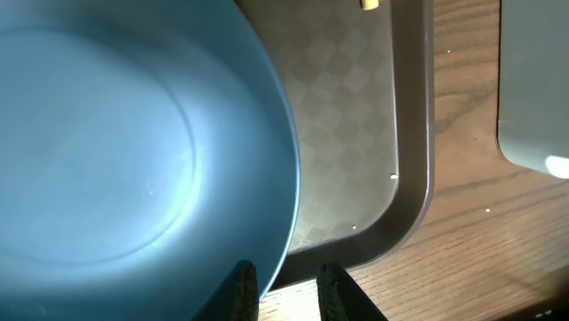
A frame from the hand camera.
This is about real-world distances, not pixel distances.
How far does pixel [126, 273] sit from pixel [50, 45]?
Going straight from pixel [50, 45] to pixel [126, 273] covers 0.107 meters.

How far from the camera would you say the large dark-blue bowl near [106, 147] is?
The distance from the camera to the large dark-blue bowl near [106, 147] is 0.153 meters.

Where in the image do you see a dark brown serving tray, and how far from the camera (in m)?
[412, 126], 0.188 meters

